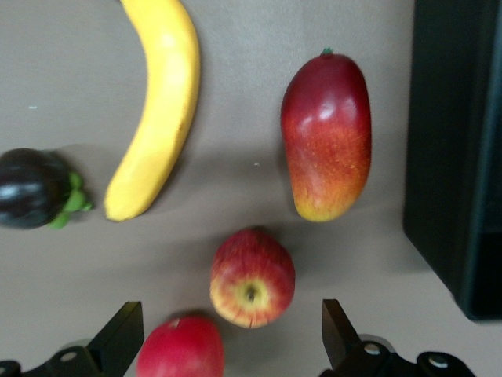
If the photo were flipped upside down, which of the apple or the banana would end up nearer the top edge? The apple
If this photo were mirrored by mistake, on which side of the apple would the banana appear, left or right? Right
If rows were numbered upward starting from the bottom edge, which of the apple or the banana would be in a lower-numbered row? The apple
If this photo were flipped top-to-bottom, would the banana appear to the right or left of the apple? Left
